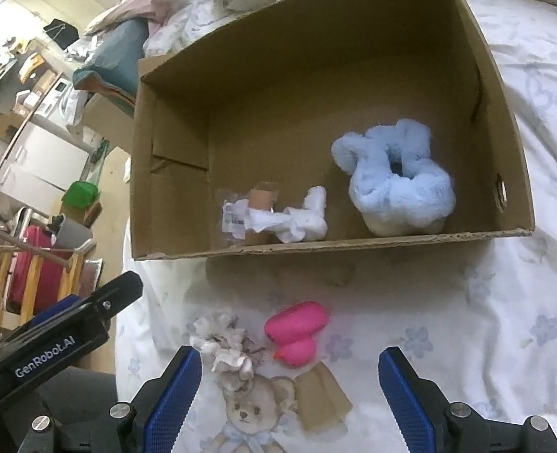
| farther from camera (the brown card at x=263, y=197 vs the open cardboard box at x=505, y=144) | brown card |
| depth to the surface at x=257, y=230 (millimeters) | 234 |
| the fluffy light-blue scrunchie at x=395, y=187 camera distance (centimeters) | 18 |
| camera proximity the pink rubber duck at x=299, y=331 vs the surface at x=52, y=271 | pink rubber duck at x=299, y=331 |
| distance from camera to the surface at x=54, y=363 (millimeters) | 93 |
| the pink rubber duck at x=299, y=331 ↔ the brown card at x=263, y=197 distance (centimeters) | 12 |
